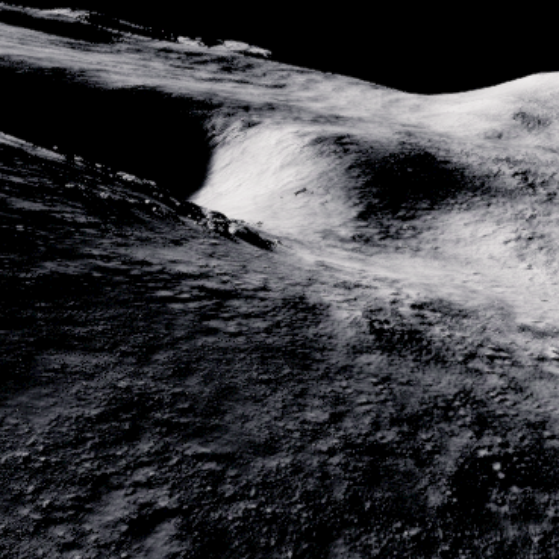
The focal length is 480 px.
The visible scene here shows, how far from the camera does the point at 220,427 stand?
11437 mm

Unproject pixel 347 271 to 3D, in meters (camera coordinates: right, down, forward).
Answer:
(4.08, -0.57, 28.68)

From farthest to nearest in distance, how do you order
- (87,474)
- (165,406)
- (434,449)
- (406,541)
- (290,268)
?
(290,268) → (434,449) → (165,406) → (406,541) → (87,474)

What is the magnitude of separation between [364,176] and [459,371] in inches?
2277

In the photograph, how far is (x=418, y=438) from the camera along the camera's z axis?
13.6 meters

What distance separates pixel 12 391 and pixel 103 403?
1.71 meters

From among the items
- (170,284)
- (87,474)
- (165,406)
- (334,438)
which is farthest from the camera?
(170,284)

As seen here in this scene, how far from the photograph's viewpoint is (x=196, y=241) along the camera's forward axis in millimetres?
21825

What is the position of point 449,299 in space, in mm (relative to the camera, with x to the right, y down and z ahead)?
(10135, 1055, 28712)

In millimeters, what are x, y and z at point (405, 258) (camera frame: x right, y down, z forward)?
(13045, -2362, 49482)

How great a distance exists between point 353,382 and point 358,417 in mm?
1580

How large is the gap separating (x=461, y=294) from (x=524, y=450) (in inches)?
735

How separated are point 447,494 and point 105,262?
38.7 ft

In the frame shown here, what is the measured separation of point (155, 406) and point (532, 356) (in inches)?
675

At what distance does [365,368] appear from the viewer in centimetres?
1602

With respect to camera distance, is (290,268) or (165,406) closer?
(165,406)

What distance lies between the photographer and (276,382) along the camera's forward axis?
44.9 ft

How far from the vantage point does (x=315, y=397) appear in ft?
45.0

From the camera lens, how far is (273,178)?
75.1m

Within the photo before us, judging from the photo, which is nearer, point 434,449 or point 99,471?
point 99,471

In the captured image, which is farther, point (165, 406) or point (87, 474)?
point (165, 406)

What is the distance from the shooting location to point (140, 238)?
62.8ft

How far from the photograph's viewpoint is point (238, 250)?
76.1 ft
